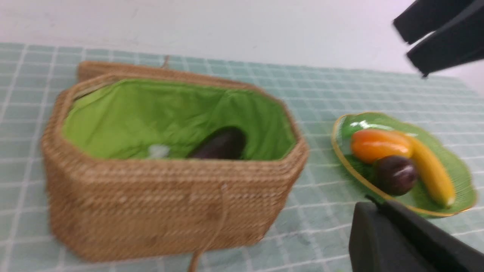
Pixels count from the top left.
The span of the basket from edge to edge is 232 mm.
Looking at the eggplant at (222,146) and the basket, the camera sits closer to the basket.
